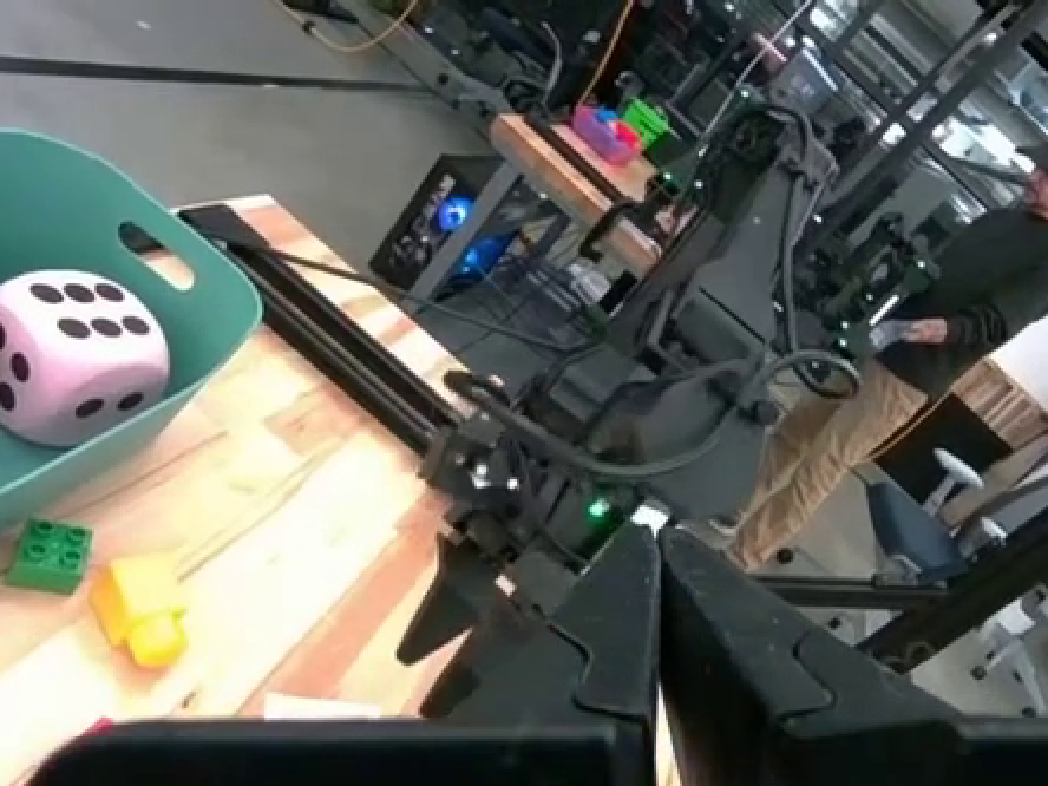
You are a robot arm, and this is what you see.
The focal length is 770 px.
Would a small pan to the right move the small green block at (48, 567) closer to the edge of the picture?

Yes.

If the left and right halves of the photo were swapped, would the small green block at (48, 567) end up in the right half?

Yes.

